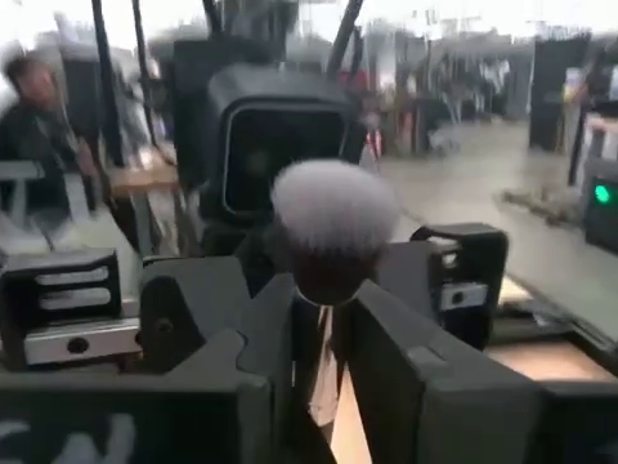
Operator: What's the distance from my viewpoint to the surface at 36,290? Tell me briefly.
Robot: Around 13cm.
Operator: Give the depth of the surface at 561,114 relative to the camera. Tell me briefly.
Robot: It's about 371cm away.
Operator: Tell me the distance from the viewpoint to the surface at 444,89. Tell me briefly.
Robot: About 427cm.
